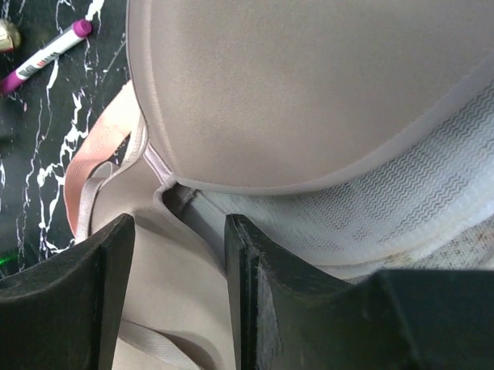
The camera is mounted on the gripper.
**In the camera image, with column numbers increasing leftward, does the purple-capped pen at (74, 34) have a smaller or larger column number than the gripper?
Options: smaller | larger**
larger

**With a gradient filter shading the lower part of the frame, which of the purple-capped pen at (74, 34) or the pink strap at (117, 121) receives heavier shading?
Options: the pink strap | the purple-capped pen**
the pink strap

